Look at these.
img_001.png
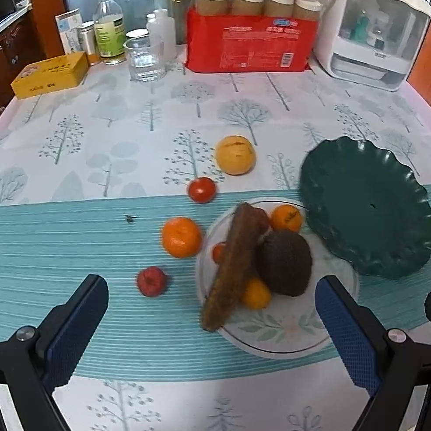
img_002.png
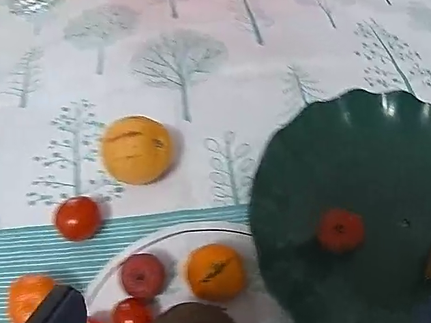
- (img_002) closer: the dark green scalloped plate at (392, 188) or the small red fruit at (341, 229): small red fruit
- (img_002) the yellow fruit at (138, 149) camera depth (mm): 292
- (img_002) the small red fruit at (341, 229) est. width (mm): 33
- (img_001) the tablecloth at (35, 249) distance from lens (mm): 302
